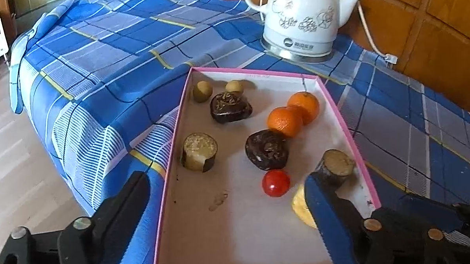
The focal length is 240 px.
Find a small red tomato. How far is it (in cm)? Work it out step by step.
Location: (275, 182)
Endpoints: (261, 183), (290, 183)
Apparent size = 290 - 261 = 29 px
Actual size ~ 2.6 cm
Distance = focal length * actual size / apparent size = 240 * 2.6 / 29 = 21.5 cm
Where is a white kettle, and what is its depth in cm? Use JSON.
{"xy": [303, 10], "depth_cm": 38.6}
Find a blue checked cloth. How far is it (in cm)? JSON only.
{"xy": [98, 74], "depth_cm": 35.6}
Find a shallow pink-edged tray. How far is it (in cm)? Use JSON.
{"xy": [240, 263], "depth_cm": 16.4}
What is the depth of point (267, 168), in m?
0.229
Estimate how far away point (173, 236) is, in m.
0.177
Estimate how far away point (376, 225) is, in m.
0.072
